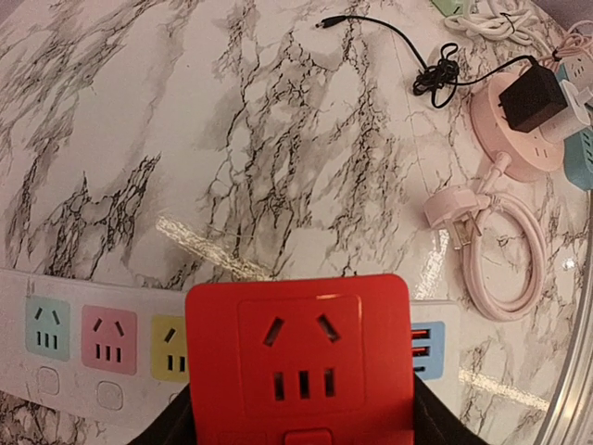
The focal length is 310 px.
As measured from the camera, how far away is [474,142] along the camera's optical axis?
23.1 centimetres

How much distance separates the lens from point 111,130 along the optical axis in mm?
188

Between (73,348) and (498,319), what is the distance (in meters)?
0.274

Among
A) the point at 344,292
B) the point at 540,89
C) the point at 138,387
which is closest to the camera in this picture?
the point at 344,292

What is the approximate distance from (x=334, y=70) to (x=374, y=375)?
221mm

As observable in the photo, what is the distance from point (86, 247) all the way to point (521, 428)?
363mm

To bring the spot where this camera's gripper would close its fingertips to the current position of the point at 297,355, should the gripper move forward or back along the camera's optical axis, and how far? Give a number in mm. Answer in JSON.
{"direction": "back", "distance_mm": 20}

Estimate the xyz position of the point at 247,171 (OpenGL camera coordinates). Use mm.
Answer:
(-35, 36, -196)

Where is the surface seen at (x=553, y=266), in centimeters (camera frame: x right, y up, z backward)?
(22.8, -3.4, -22.0)

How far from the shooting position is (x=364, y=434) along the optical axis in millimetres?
69

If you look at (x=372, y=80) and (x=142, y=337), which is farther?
(x=372, y=80)

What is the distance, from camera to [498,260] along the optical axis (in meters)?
0.211

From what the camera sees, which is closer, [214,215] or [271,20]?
[214,215]

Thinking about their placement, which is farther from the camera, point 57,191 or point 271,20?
point 271,20

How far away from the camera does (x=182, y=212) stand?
0.605ft

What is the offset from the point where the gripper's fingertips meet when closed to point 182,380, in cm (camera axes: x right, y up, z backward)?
(-6.1, -2.3, -4.4)

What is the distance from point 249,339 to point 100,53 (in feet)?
0.884

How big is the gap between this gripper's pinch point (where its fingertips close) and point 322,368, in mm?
27

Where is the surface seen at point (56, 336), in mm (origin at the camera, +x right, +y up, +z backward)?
(-135, -59, -129)

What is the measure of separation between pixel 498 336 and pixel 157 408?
0.772 feet

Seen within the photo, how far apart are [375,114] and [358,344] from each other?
0.622 feet

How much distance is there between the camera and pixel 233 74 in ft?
0.691

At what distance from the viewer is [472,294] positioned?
7.71 inches

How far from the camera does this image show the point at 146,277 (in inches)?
6.79

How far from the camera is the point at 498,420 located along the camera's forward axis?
0.602 feet

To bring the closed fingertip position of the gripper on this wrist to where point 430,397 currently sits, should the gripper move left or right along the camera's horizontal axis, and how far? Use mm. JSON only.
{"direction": "right", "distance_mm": 34}

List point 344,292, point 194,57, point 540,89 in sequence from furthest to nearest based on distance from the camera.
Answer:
point 194,57
point 540,89
point 344,292
